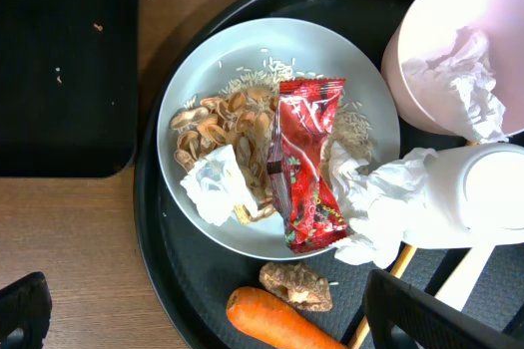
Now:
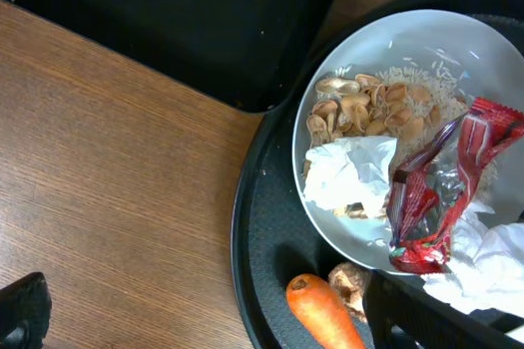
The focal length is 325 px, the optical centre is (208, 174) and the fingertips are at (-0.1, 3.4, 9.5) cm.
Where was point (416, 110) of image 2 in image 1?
[260, 107]
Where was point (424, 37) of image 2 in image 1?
[244, 46]
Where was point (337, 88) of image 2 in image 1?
[191, 118]
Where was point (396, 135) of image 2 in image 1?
[251, 135]
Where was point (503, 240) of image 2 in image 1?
[376, 185]
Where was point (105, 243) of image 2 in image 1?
[57, 335]
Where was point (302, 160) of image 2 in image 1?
[183, 190]
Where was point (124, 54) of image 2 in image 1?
[8, 176]
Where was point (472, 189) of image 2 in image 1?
[312, 158]
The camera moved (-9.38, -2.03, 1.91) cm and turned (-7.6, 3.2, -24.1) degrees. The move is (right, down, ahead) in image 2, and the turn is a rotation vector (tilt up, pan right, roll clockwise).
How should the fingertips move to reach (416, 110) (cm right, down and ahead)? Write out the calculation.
Match in image 1: (260, 107)
Lens distortion: small
Corrected for the turn = (260, 107) rotated by (7.6, -3.2, 24.1) degrees = (276, 87)
Parallax in x = 276 - 416 = -140 px
Pixels from centre = 276 - 208 = 68 px
Depth = (focal length × move right - pixels from centre × move ahead) / parallax = (325 × (-9.38) - 68 × 1.91) / (-140) = (-3048.5 - 129.88) / (-140) = -3178.38 / (-140) = 22.7 cm
Right of the camera ≈ 14.7 cm
Down from the camera ≈ -4.6 cm
Offset = (right, down, depth) - fingertips = (14.7, -4.6, 22.7) - (-0.1, 3.4, 9.5) = (14.8, -8.0, 13.2) cm
Between the fingers? no
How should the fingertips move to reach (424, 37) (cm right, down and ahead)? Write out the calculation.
Match in image 1: (244, 46)
Lens distortion: small
Corrected for the turn = (244, 46) rotated by (7.6, -3.2, 24.1) degrees = (289, 20)
Parallax in x = 289 - 424 = -135 px
Pixels from centre = 289 - 208 = 81 px
Depth = (focal length × move right - pixels from centre × move ahead) / parallax = (325 × (-9.38) - 81 × 1.91) / (-135) = (-3048.5 - 154.71) / (-135) = -3203.21 / (-135) = 23.7 cm
Right of the camera ≈ 16.0 cm
Down from the camera ≈ -10.2 cm
Offset = (right, down, depth) - fingertips = (16.0, -10.2, 23.7) - (-0.1, 3.4, 9.5) = (16.1, -13.6, 14.2) cm
Between the fingers? no
